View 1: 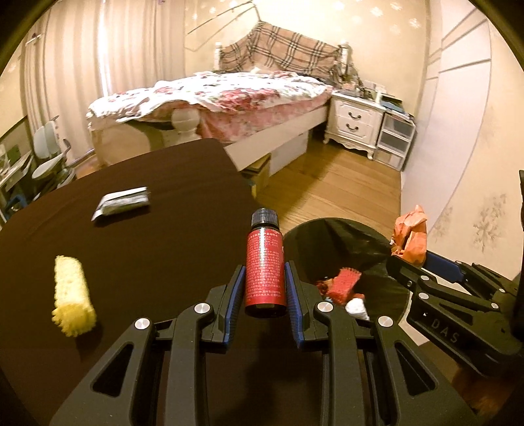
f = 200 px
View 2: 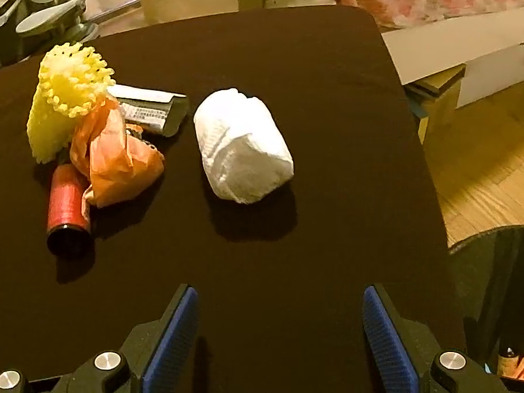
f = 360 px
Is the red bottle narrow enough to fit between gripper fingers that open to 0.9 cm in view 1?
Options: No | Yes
No
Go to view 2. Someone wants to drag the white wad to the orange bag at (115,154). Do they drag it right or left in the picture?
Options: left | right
left
